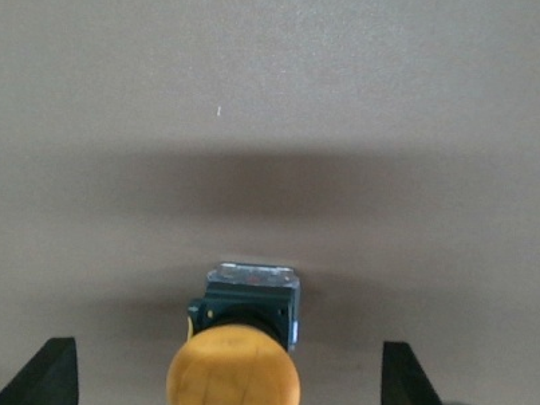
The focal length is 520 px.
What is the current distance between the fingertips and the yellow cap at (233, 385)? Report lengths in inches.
I estimate 0.8 inches.
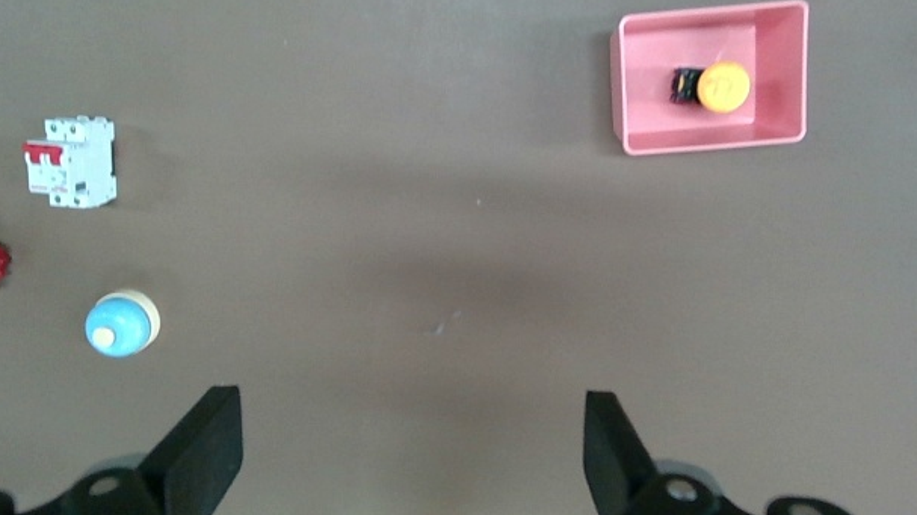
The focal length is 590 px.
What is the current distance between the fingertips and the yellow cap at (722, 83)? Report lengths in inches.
I estimate 15.0 inches.
